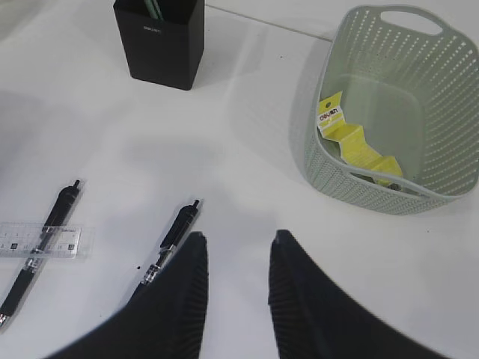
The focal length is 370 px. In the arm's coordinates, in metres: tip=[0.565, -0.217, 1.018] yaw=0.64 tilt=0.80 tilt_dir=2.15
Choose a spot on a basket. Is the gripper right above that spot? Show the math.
Basket: pixel (314, 153)
Spot straight below the gripper: (215, 284)
Offset right in the image ≈ 0.088 m
Offset up in the image ≈ 0.112 m
Image right, in the arm's axes = (cos(yaw), sin(yaw)) = (cos(0.64), sin(0.64)) = (0.802, 0.597)
Image up, in the arm's axes = (-sin(yaw), cos(yaw)) = (-0.597, 0.802)
Move = offset right * image right + offset up * image up = 0.088 * (0.802, 0.597) + 0.112 * (-0.597, 0.802) = (0.004, 0.142) m
Target = tip + move = (0.565, -0.217) + (0.004, 0.142) = (0.569, -0.075) m
Length of the move = sqrt(0.004^2 + 0.142^2) = 0.142 m
Lined up (within 0.02 m)? 0.142 >= 0.02, so no
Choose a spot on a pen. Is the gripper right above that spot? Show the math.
Pen: pixel (174, 232)
Spot straight below the gripper: (215, 284)
Offset right in the image ≈ -0.041 m
Offset up in the image ≈ 0.048 m
Image right, in the arm's axes = (cos(yaw), sin(yaw)) = (cos(0.64), sin(0.64)) = (0.802, 0.597)
Image up, in the arm's axes = (-sin(yaw), cos(yaw)) = (-0.597, 0.802)
Move = offset right * image right + offset up * image up = -0.041 * (0.802, 0.597) + 0.048 * (-0.597, 0.802) = (-0.062, 0.014) m
Target = tip + move = (0.565, -0.217) + (-0.062, 0.014) = (0.503, -0.203) m
Length of the move = sqrt((-0.062)^2 + 0.014^2) = 0.064 m
Lined up (within 0.02 m)? 0.064 >= 0.02, so no
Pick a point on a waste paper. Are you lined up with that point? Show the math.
Waste paper: pixel (353, 142)
Spot straight below the gripper: (215, 284)
Offset right in the image ≈ 0.153 m
Offset up in the image ≈ 0.152 m
Image right, in the arm's axes = (cos(yaw), sin(yaw)) = (cos(0.64), sin(0.64)) = (0.802, 0.597)
Image up, in the arm's axes = (-sin(yaw), cos(yaw)) = (-0.597, 0.802)
Move = offset right * image right + offset up * image up = 0.153 * (0.802, 0.597) + 0.152 * (-0.597, 0.802) = (0.032, 0.213) m
Target = tip + move = (0.565, -0.217) + (0.032, 0.213) = (0.597, -0.004) m
Length of the move = sqrt(0.032^2 + 0.213^2) = 0.215 m
Lined up (within 0.02 m)? 0.215 >= 0.02, so no
